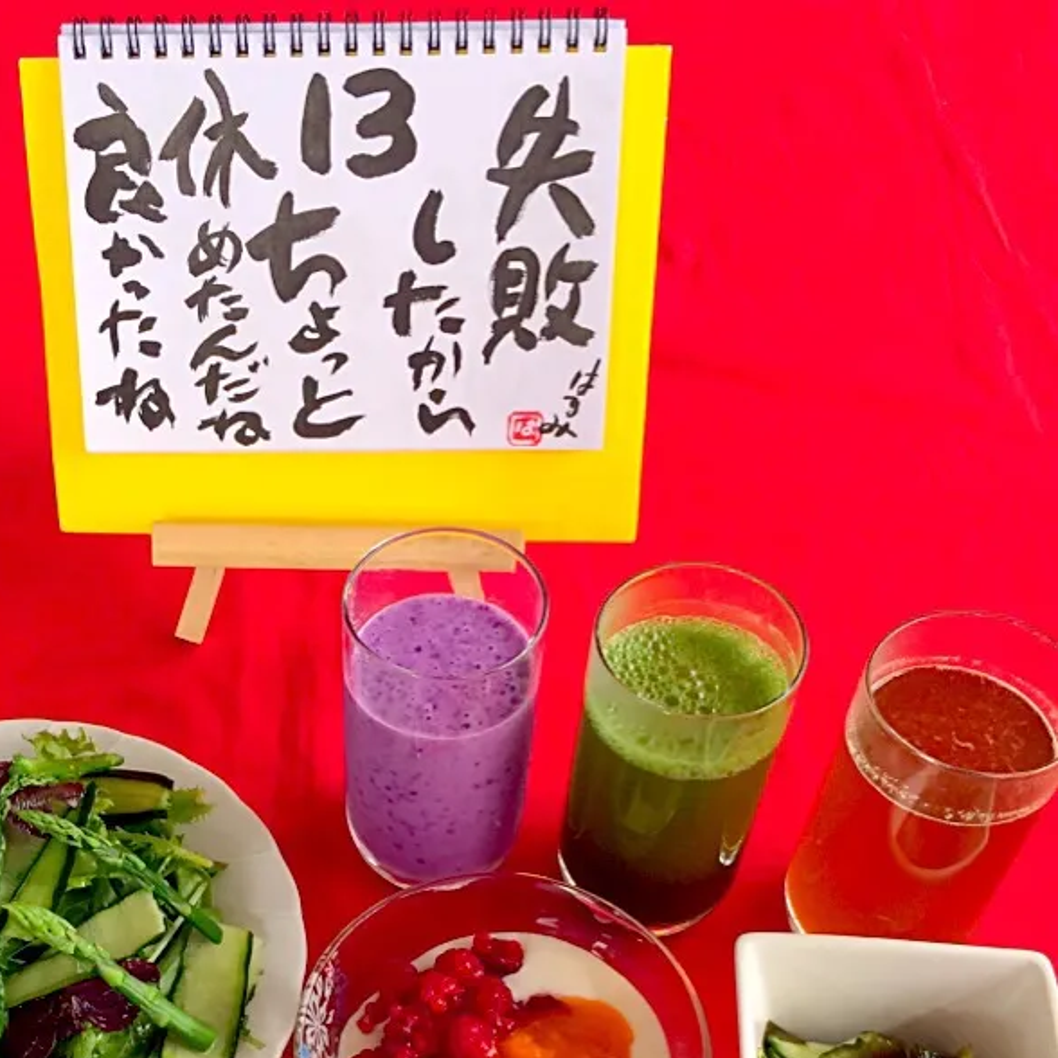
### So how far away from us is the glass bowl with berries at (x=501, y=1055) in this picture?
0.665 m.

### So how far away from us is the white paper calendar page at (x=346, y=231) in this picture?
0.670 m.

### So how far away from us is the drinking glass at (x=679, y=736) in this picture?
0.648 m.

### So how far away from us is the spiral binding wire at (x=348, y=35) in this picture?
0.640 m.

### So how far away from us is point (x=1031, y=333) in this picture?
0.845 m.

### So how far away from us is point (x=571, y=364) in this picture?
0.687 m.

